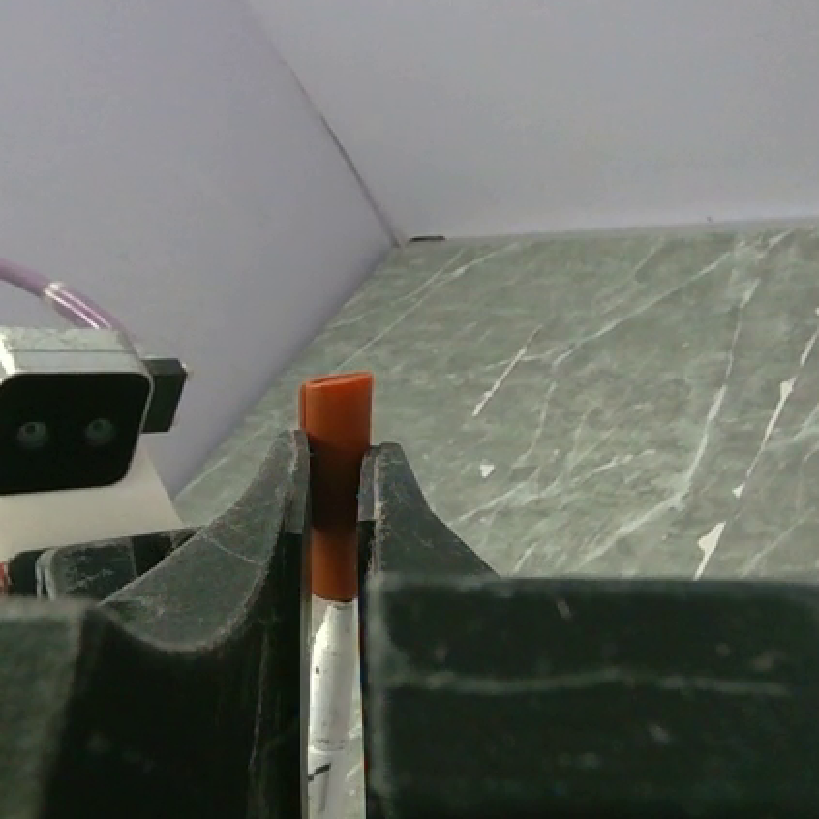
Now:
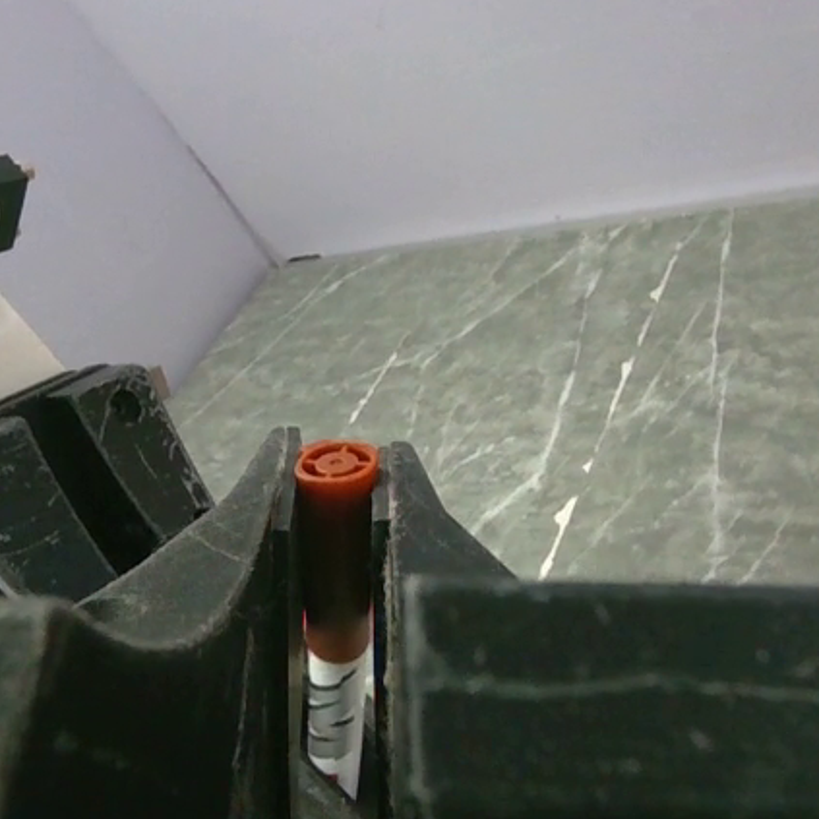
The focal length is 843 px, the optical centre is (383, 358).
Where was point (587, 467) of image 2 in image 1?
[738, 492]
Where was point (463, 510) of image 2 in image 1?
[595, 521]
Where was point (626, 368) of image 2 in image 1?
[786, 388]
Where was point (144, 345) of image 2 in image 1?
[264, 320]
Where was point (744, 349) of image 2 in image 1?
out of view
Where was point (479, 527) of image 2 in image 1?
[611, 542]
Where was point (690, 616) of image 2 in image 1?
on the gripper
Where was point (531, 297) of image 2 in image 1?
[677, 301]
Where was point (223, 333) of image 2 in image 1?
[341, 310]
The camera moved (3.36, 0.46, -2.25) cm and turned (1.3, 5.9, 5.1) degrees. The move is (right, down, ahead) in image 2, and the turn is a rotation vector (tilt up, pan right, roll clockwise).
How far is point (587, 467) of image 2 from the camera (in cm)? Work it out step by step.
In image 1: (738, 492)
Lens distortion: small
Corrected for the turn = (738, 492) rotated by (-1.3, -5.9, -5.1) degrees = (652, 479)
Parallax in x = 652 - 587 = 65 px
Pixels from centre = 652 - 383 = 269 px
Depth = (focal length × move right - pixels from centre × move ahead) / parallax = (843 × 3.36 - 269 × (-2.25)) / 65 = (2832.48 - (-605.25)) / 65 = 3437.73 / 65 = 52.9 cm
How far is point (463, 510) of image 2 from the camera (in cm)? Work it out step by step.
In image 1: (595, 521)
Lens distortion: small
Corrected for the turn = (595, 521) rotated by (-1.3, -5.9, -5.1) degrees = (520, 522)
Parallax in x = 520 - 463 = 57 px
Pixels from centre = 520 - 383 = 137 px
Depth = (focal length × move right - pixels from centre × move ahead) / parallax = (843 × 3.36 - 137 × (-2.25)) / 57 = (2832.48 - (-308.25)) / 57 = 3140.73 / 57 = 55.1 cm
